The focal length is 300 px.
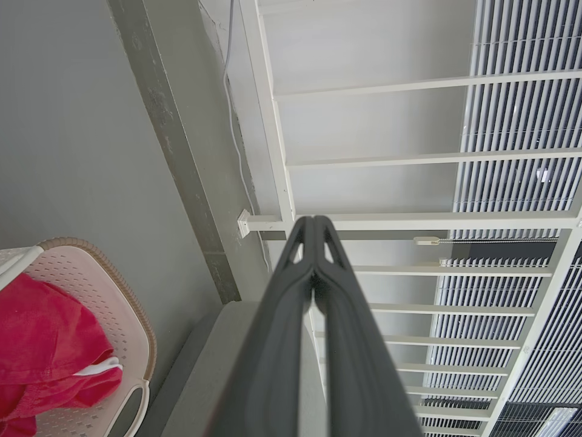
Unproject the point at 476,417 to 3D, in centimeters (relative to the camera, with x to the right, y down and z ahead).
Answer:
(80.6, 86.8, 125.8)

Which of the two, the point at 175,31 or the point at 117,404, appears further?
the point at 175,31

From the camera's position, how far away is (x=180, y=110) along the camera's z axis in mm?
683

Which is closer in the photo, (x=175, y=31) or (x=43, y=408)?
(x=43, y=408)

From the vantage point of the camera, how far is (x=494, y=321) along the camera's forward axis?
1057 millimetres

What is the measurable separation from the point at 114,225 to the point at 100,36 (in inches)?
14.31

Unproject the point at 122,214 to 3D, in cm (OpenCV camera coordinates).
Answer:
(-34.3, -0.9, 61.3)

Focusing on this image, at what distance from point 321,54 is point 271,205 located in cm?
56.9

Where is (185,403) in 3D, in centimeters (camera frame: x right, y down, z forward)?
(-20.8, 36.6, 59.9)

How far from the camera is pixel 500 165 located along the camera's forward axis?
810mm

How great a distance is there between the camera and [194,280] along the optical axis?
2.831ft

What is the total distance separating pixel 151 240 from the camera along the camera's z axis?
69.7cm

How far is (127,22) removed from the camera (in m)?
0.579

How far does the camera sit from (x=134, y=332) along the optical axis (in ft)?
1.593

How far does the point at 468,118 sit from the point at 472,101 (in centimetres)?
4.3

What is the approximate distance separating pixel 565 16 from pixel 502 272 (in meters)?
0.722

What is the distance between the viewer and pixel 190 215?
82.8 centimetres

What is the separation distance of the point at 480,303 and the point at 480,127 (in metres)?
0.644

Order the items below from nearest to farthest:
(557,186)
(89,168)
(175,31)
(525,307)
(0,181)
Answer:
(0,181), (89,168), (175,31), (557,186), (525,307)

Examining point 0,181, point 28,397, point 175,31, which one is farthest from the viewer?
point 175,31

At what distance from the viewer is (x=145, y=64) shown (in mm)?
620

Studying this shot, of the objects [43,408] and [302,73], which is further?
[302,73]

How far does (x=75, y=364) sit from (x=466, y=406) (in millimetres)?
1586
